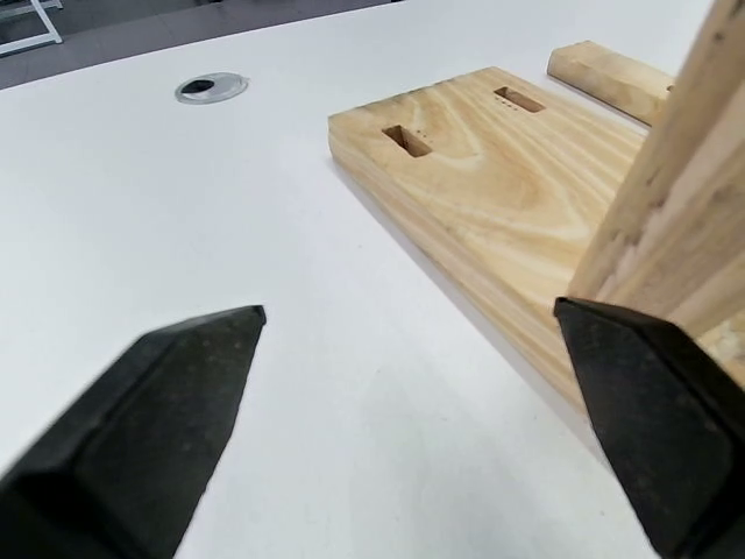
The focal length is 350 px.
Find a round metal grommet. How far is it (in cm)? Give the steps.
Pixel: (211, 87)
Edges: (176, 95), (247, 81)
Size in the image = √((247 − 176)² + (95 − 81)²) = 72 px
Physical size ≈ 6.1 cm
Depth = focal length × physical size / size in the image = 350 × 6.1 / 72 = 29.7 cm
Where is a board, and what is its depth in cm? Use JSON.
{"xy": [497, 174], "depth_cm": 19.7}
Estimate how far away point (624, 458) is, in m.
0.070
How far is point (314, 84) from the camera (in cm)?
32.0
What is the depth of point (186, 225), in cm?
20.7
